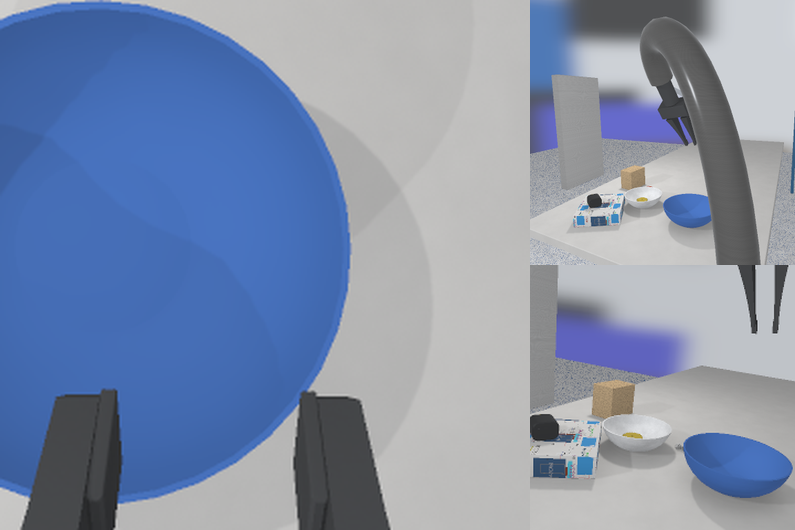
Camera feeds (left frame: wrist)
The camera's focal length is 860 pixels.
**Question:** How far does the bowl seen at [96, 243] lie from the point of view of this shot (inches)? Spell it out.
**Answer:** fifteen inches

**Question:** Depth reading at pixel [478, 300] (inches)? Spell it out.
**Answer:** sixteen inches

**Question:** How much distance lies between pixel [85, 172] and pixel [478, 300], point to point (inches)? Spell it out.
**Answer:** eight inches

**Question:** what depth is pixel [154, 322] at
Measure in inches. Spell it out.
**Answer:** fifteen inches

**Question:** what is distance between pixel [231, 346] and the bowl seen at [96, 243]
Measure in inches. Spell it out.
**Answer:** three inches

